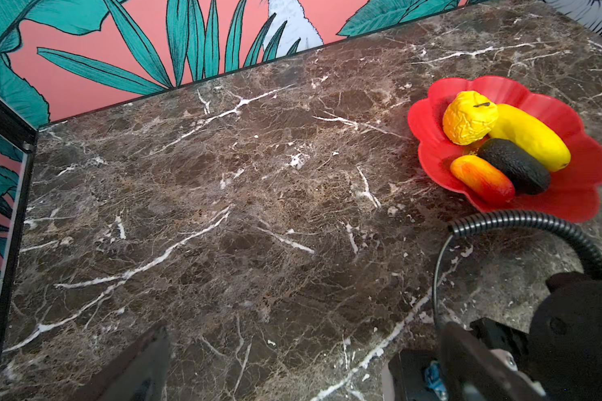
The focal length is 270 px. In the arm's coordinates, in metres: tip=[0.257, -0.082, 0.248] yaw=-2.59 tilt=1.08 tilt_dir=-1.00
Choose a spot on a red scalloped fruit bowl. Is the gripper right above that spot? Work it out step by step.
Red scalloped fruit bowl: at (579, 199)
Going straight down, the gripper lands at: (312, 371)
Offset right in the image ~ 0.332 m
Offset up in the image ~ 0.161 m
Image right, in the arm's axes = (cos(yaw), sin(yaw)) = (cos(-2.59), sin(-2.59)) = (-0.852, -0.524)
Image up, in the arm's axes = (-sin(yaw), cos(yaw)) = (0.524, -0.852)
Move = offset right * image right + offset up * image up = 0.332 * (-0.852, -0.524) + 0.161 * (0.524, -0.852) = (-0.199, -0.311) m
Goal = tip + move = (0.257, -0.082) + (-0.199, -0.311) = (0.058, -0.393) m
Length of the move = sqrt((-0.199)**2 + (-0.311)**2) = 0.369 m
Lined up (within 0.02 m)? 0.369 >= 0.02, so no
